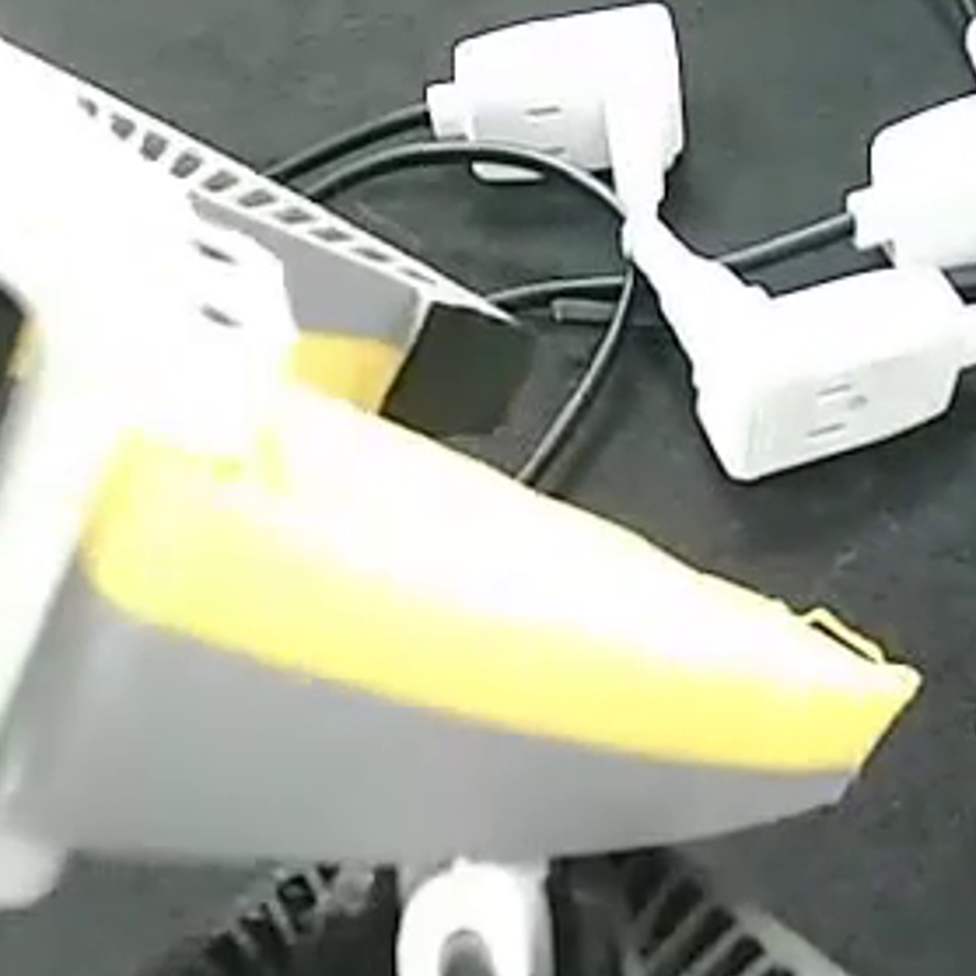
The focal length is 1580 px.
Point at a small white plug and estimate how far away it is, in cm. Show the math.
Pixel: (585, 89)
Edge pixels: (428, 104), (680, 104)
Size in pixels = 680 - 428 = 252 px
Real size ≈ 5.9 cm
Depth = focal length · real size / size in pixels = 1580 · 5.9 / 252 = 37.0 cm
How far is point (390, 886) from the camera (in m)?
0.125
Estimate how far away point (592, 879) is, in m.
0.120
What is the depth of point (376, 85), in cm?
37.9
